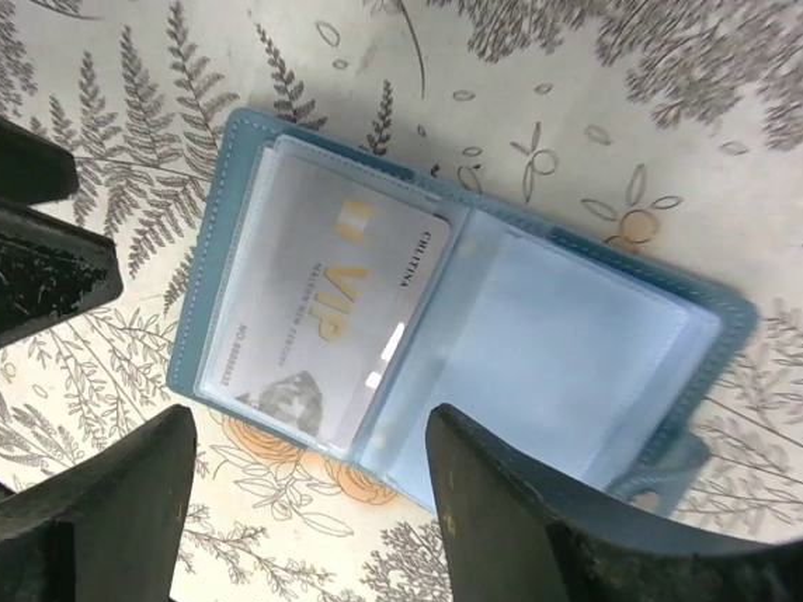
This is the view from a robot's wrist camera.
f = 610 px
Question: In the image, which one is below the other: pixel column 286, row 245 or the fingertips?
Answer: the fingertips

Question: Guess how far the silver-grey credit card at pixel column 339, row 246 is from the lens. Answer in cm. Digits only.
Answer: 18.4

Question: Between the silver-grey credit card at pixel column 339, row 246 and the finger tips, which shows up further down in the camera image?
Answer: the finger tips

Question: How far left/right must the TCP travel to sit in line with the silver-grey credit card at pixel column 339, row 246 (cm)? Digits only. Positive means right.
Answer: +0.9

